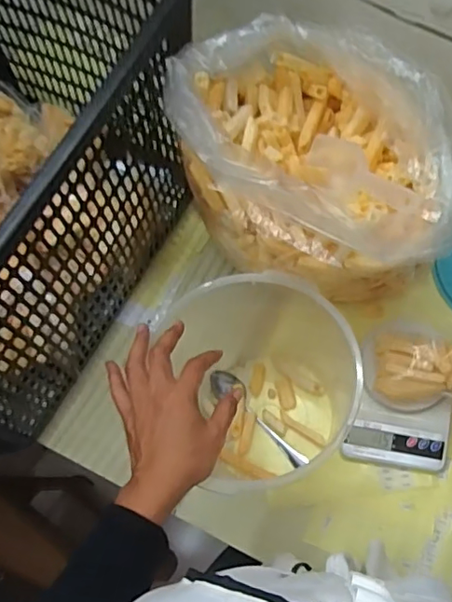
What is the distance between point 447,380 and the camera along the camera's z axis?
594 millimetres

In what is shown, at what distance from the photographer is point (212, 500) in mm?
645

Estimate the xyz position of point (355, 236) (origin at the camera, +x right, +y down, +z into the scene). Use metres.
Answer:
(0.117, -0.051, 0.486)

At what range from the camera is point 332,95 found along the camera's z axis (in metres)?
0.65

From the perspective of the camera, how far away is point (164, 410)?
0.49 metres

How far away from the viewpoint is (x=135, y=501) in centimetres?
45.1

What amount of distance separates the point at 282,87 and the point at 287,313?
10.50 inches

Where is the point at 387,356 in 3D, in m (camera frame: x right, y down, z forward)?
(0.194, 0.069, 0.629)

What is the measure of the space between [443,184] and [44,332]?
0.41 metres

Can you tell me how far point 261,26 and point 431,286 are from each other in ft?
1.17

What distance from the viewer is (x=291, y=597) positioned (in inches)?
11.28

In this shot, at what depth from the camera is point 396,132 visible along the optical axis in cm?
55.8

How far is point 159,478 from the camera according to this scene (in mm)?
464

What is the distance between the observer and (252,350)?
2.387 feet

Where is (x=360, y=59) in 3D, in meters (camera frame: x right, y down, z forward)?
(0.133, -0.218, 0.556)
